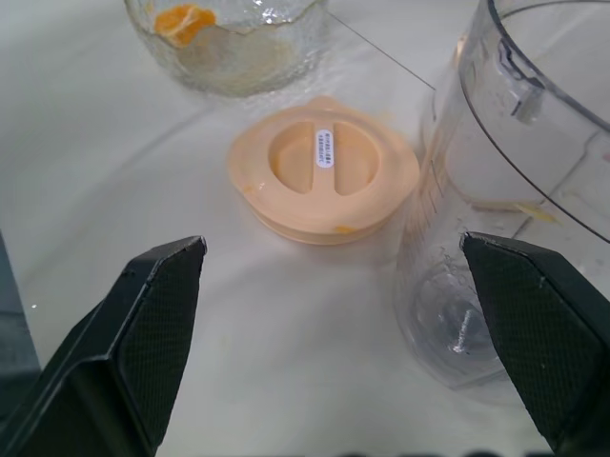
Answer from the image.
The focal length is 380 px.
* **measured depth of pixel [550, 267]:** 3 inches
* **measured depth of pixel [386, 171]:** 11 inches
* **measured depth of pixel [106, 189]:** 11 inches
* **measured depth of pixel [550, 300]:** 3 inches
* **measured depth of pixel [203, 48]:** 12 inches
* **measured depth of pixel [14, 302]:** 9 inches
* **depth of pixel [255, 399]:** 8 inches
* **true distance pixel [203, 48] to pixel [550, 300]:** 12 inches
